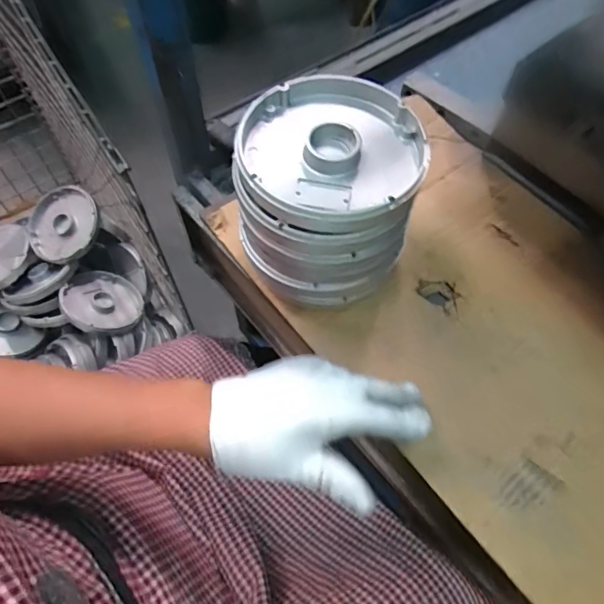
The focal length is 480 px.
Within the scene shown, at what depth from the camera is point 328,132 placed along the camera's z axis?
361 mm

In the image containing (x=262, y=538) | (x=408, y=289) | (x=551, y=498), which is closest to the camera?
(x=551, y=498)

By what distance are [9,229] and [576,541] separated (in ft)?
3.161

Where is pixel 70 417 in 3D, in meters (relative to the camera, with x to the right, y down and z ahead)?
(-0.158, 0.079, 0.326)

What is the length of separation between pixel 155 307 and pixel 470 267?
670 mm

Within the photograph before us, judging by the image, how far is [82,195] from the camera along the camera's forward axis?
868mm

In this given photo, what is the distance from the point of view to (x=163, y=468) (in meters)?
0.488

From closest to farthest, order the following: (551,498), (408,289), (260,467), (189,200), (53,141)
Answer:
(260,467), (551,498), (408,289), (189,200), (53,141)

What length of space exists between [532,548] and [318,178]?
0.315m

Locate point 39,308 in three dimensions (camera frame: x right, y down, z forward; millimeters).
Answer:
(-460, 12, 837)

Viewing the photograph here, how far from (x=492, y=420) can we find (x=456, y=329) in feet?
0.280

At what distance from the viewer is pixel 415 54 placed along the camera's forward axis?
0.837 metres

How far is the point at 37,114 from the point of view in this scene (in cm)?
113.7

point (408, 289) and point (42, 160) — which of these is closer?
point (408, 289)

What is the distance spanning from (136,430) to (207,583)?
0.182m

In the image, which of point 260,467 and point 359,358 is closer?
point 260,467

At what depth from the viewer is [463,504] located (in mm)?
366

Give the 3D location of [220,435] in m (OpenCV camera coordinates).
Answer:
(-0.055, 0.090, 0.323)

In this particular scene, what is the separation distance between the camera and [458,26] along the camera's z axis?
0.869 m

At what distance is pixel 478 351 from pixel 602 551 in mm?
170

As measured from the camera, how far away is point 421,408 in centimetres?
35.1

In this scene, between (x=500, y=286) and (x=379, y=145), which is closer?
(x=379, y=145)

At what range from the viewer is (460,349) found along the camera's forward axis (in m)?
0.427
